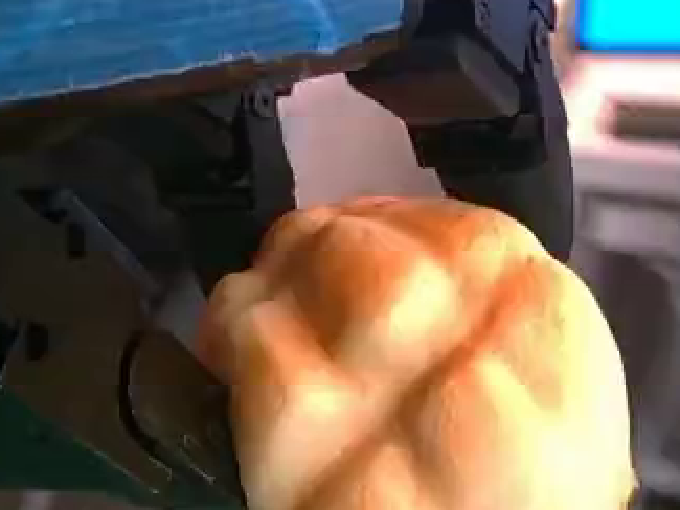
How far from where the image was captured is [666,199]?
1063 mm

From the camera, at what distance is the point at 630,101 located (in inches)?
46.59

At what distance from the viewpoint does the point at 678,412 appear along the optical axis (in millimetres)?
995

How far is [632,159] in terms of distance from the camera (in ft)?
3.459

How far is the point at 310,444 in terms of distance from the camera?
114mm

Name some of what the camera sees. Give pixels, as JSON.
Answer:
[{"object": "roll", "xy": [432, 404]}]

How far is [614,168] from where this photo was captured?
106.8 centimetres

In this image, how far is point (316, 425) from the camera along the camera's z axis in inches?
4.51
